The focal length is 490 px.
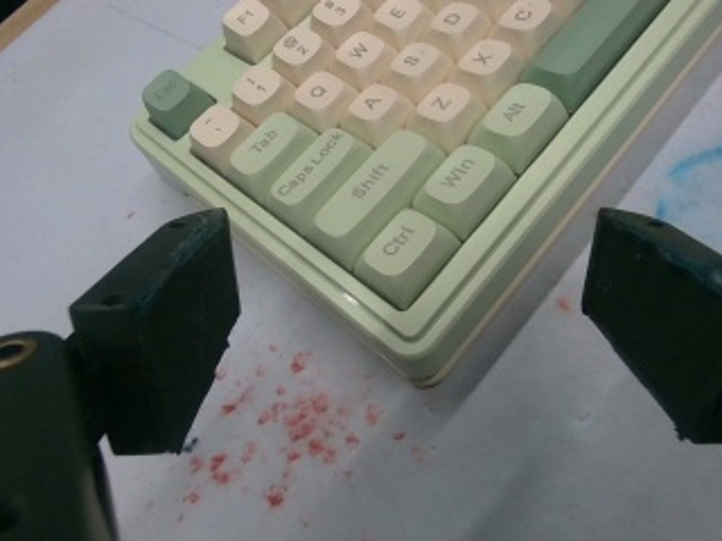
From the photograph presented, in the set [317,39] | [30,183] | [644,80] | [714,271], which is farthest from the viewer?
[30,183]

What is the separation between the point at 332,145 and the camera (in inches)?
5.48

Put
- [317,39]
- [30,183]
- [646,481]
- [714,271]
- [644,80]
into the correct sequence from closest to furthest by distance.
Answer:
[714,271] < [646,481] < [644,80] < [317,39] < [30,183]

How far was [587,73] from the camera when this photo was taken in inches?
4.99

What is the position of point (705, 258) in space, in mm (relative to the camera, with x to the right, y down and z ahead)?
(56, -2, 76)

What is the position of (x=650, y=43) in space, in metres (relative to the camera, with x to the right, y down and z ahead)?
(0.080, -0.063, 0.130)

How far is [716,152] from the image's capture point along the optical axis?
132mm

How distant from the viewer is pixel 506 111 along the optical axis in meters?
0.127

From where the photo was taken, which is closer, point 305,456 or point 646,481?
point 646,481

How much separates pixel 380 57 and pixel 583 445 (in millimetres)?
123

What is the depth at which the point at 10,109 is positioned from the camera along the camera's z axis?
0.909 feet

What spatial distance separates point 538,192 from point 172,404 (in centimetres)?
9.5

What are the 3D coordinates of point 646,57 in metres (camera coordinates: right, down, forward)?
(0.078, -0.059, 0.129)

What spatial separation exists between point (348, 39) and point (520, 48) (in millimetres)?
54

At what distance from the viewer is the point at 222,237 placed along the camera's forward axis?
0.324 feet

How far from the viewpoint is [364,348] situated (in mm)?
141

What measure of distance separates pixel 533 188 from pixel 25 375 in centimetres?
10.9

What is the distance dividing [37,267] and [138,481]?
111 mm

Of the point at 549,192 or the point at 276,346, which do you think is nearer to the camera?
the point at 549,192

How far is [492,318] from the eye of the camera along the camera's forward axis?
129mm

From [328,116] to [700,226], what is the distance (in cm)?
10.9

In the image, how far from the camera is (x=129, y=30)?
275 mm
